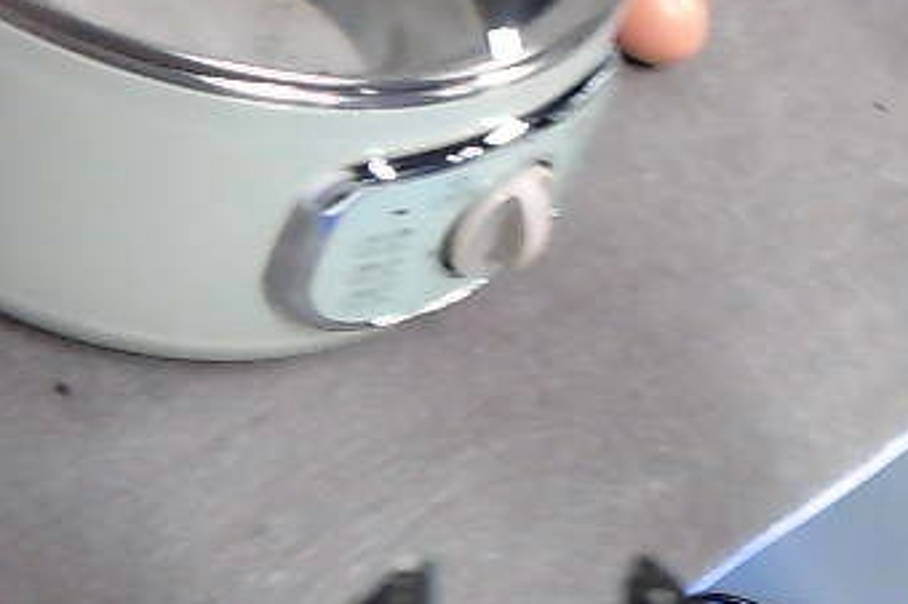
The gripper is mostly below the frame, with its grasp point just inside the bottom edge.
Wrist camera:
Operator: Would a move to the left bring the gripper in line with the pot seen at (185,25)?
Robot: Yes.
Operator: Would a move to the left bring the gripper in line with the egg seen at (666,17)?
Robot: No.
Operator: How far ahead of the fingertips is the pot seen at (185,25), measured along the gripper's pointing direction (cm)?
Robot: 32.9 cm.
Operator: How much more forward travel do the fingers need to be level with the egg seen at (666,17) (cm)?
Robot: 40.8 cm.
